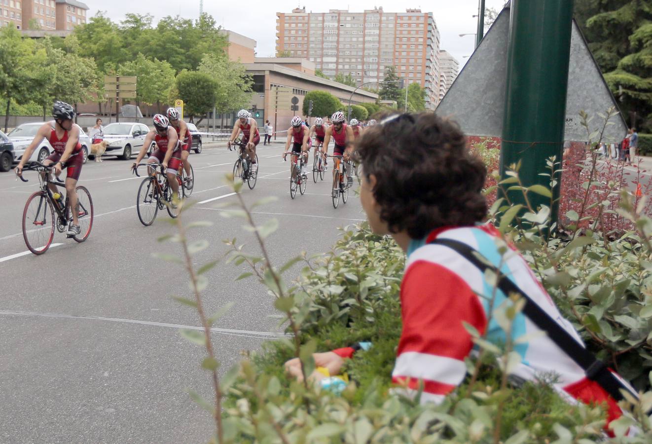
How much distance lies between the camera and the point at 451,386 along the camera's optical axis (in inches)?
60.2

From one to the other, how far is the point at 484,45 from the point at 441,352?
3.68 meters

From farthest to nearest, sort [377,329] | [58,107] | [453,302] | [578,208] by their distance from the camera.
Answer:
[58,107]
[578,208]
[377,329]
[453,302]

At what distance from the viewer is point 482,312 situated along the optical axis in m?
1.60

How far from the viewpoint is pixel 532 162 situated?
15.0 ft

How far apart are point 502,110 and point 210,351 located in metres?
4.01

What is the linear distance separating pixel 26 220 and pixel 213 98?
194ft

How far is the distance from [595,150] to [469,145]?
1.97m

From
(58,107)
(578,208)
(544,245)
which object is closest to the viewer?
(544,245)

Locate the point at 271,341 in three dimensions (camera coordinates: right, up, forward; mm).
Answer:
(-177, -385, 2355)

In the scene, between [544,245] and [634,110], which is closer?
[544,245]

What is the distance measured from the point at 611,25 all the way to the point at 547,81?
40.8 m

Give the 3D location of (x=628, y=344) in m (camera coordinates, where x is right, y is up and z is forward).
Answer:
(1.03, -0.42, 2.48)

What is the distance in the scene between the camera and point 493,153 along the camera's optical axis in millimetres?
17188

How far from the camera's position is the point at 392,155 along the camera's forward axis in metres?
1.81

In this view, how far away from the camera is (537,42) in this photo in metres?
4.44

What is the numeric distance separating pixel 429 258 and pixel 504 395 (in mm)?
497

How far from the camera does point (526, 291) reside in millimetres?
1692

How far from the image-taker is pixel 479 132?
16.1 feet

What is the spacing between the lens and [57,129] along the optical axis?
925cm

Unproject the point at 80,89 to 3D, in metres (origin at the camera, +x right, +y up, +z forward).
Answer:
(-18.21, 9.86, 54.28)

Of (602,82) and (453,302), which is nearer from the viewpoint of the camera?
(453,302)

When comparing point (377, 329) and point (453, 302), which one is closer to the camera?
point (453, 302)
